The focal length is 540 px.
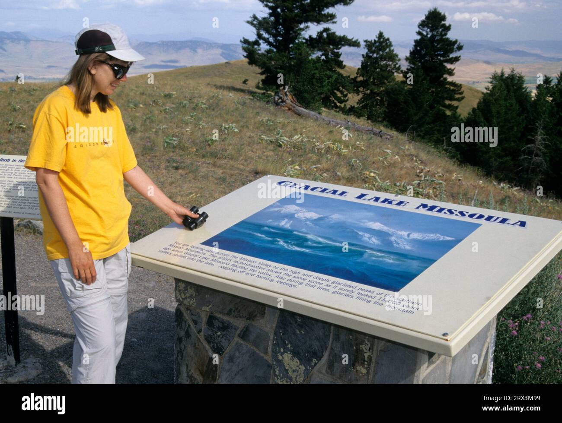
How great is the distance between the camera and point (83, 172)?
265 cm

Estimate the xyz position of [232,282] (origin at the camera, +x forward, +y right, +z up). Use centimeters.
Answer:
(281, -25, -37)

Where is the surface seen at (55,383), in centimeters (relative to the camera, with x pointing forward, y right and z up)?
(387, -163, -124)

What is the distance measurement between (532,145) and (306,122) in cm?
1931

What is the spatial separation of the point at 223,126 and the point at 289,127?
2232 millimetres

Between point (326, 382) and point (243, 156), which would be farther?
point (243, 156)

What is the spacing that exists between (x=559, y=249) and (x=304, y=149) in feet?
32.9

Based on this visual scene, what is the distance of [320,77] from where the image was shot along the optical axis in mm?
27984

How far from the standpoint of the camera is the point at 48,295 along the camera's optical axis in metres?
5.46

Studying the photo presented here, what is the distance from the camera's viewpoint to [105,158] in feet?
9.11

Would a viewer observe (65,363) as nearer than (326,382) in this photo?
No

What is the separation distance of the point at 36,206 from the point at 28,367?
132cm

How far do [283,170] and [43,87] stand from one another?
12294 millimetres

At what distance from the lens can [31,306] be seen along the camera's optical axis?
5176 millimetres

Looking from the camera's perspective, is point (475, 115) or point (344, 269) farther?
point (475, 115)

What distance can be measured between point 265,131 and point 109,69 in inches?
466

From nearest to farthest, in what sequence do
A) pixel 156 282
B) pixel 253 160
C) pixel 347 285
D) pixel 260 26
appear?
pixel 347 285
pixel 156 282
pixel 253 160
pixel 260 26

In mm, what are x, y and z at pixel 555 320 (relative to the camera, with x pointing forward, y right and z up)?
(3904, 2004, -799)

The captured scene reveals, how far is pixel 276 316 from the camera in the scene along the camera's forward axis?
305cm

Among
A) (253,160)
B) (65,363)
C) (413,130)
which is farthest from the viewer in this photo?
(413,130)

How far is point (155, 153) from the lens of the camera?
1162 centimetres

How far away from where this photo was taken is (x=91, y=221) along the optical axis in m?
2.72

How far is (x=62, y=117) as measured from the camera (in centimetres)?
254
